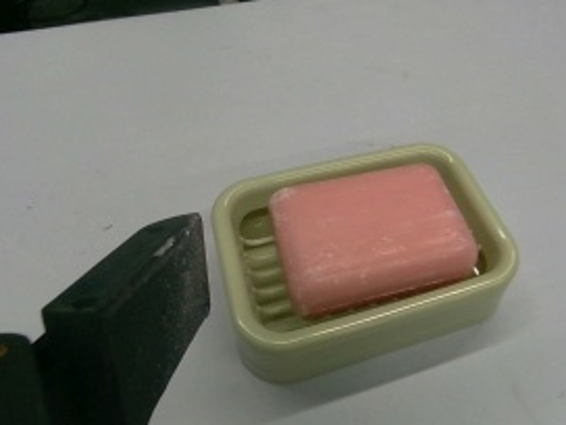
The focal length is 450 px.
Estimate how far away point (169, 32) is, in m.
0.323
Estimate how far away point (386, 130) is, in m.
0.277
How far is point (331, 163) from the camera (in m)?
0.215
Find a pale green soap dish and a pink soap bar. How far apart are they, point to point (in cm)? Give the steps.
Pale green soap dish: pixel (294, 348), depth ≈ 16.4 cm
Pink soap bar: pixel (375, 242), depth ≈ 17.4 cm
Offset in the image plane ≈ 4.8 cm
Depth offset = 17.4 - 16.4 = 1.0 cm
Total distance = sqrt(offset in the image plane^2 + depth offset^2) = sqrt(4.8^2 + 1.0^2) = 4.9 cm
